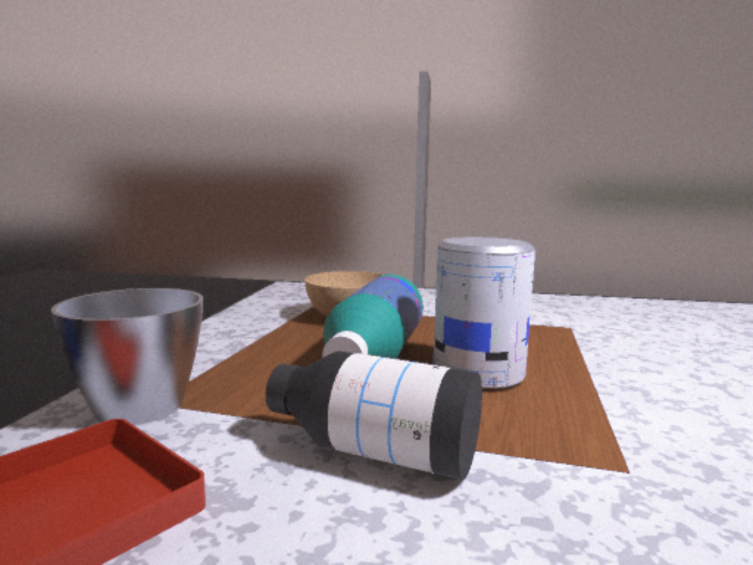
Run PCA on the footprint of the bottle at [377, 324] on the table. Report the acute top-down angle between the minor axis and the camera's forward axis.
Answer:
76°.
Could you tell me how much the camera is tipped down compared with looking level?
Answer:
11°.
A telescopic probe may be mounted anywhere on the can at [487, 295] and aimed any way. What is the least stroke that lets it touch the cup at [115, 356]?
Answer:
17.4 cm.
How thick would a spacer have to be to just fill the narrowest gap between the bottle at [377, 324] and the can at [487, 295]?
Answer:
2.2 cm.
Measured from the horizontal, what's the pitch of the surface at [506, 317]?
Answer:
90°.
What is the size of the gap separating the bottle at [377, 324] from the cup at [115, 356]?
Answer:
8.5 cm.
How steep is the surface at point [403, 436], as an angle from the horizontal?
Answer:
89°.
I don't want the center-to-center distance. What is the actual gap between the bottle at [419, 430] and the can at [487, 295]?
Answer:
8.1 cm.
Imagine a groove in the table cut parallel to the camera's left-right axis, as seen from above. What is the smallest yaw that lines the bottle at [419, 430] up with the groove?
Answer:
23°.
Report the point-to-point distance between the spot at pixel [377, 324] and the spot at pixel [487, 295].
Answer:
8.5 cm.
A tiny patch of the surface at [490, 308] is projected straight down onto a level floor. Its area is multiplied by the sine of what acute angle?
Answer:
0°.
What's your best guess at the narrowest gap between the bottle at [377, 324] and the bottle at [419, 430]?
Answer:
3.1 cm.
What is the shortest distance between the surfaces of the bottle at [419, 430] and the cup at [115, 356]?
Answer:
6.5 cm.
